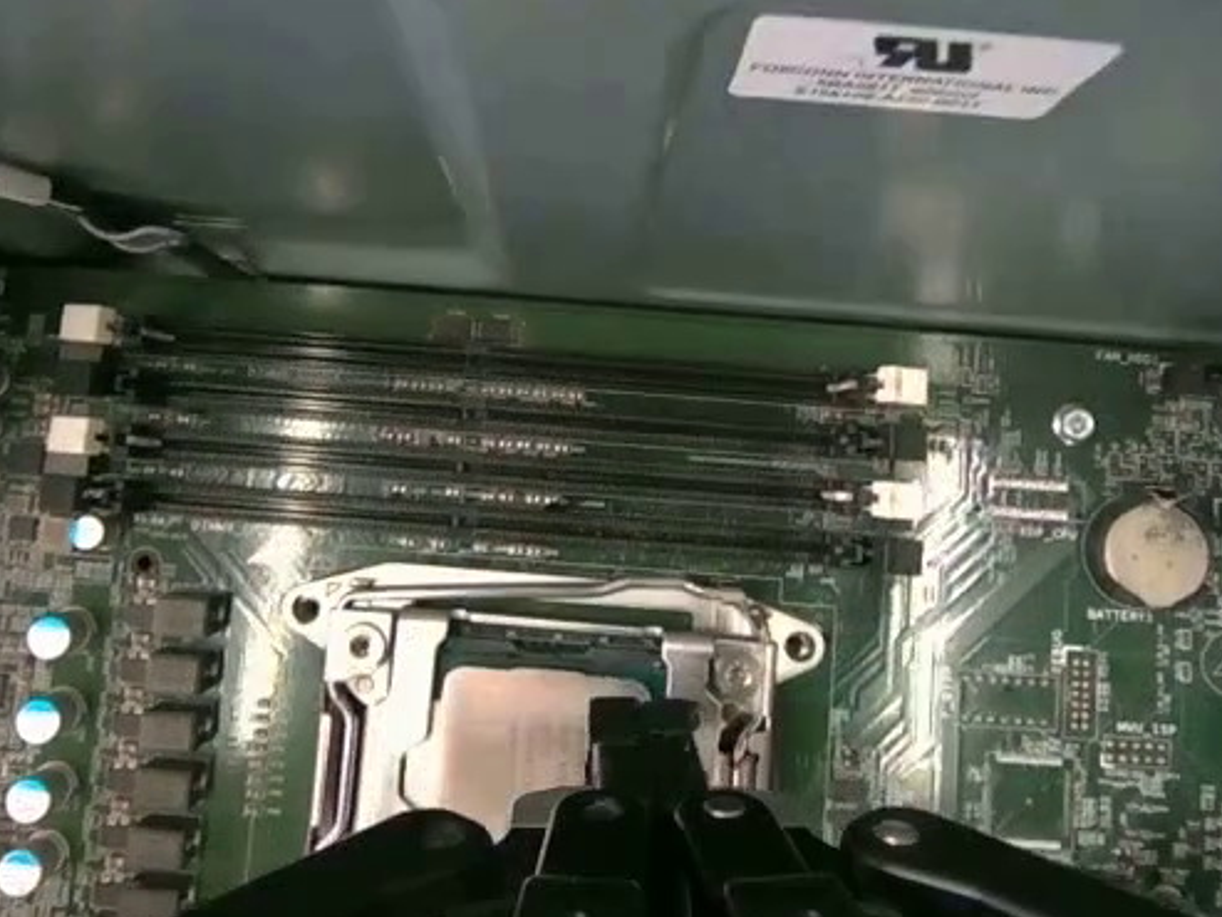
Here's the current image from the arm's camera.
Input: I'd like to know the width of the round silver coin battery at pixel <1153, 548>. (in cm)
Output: 2.0 cm
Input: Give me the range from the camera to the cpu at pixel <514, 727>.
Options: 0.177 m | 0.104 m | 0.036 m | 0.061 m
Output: 0.177 m
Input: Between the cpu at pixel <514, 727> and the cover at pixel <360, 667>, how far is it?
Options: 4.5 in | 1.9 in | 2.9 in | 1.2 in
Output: 1.2 in
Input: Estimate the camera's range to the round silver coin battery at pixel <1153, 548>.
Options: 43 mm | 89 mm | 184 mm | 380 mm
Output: 184 mm
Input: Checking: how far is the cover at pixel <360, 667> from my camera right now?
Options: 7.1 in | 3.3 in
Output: 7.1 in
